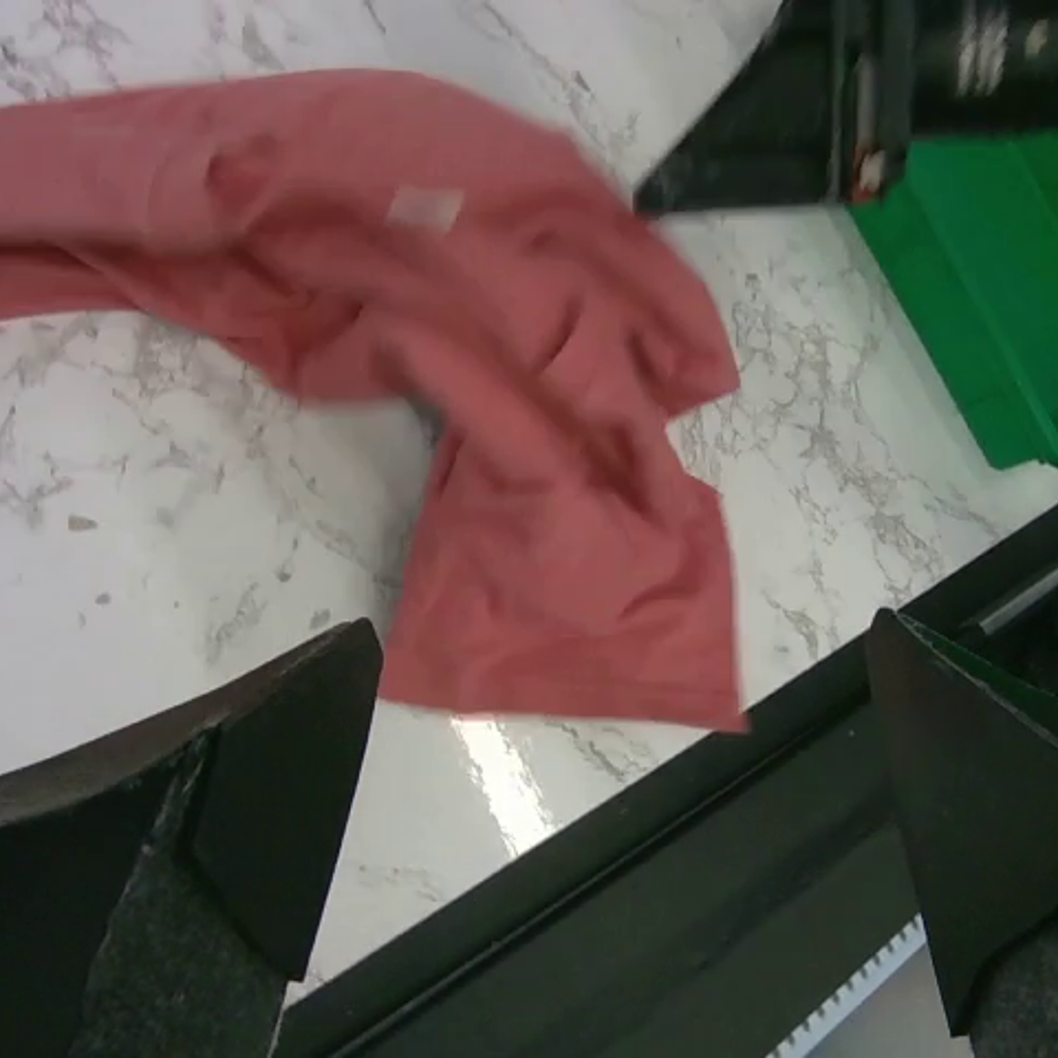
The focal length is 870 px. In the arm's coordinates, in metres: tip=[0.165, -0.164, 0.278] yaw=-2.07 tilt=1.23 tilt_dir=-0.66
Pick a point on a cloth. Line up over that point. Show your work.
Cloth: pixel (373, 232)
Going straight down, the gripper lands at: (367, 747)
Error right in the picture: about -0.026 m
Error up in the picture: about 0.231 m
Picture right, in the arm's axes = (cos(yaw), sin(yaw)) = (cos(-2.07), sin(-2.07)) = (-0.479, -0.878)
Picture up, in the arm's axes = (-sin(yaw), cos(yaw)) = (0.878, -0.479)
Move = error right * picture right + error up * picture up = -0.026 * (-0.479, -0.878) + 0.231 * (0.878, -0.479) = (0.215, -0.088) m
New position = tip + move = (0.165, -0.164) + (0.215, -0.088) = (0.380, -0.252) m
Distance to move = sqrt(0.215^2 + (-0.088)^2) = 0.232 m
Lined up before the move (within 0.02 m)? 0.232 >= 0.02, so no
